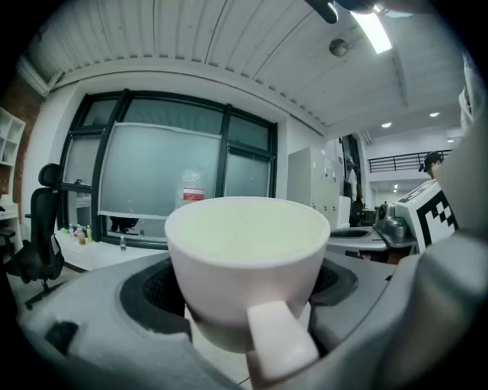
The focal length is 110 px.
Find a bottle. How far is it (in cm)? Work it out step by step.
Position in the image: (192, 193)
Endpoints: (176, 188), (204, 190)
Size in the image = √((204 − 176)² + (190 − 188)²) = 28 px
Real size ≈ 23.1 cm
Distance from the camera = focal length × real size ÷ size in the image = 110 × 23.1 ÷ 28 = 90.8 cm
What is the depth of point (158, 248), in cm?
121.3
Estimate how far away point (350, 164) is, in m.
3.101
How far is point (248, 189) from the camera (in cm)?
175.7
